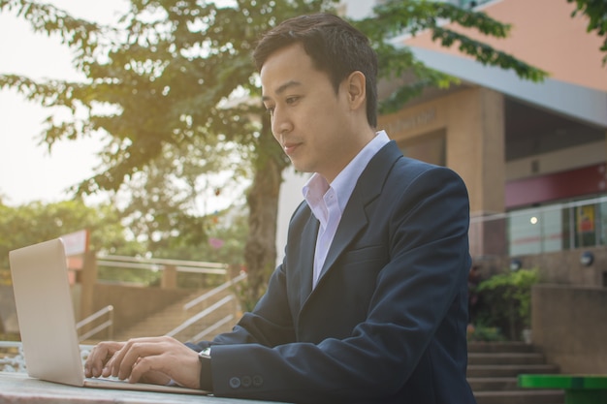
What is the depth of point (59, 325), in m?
1.534
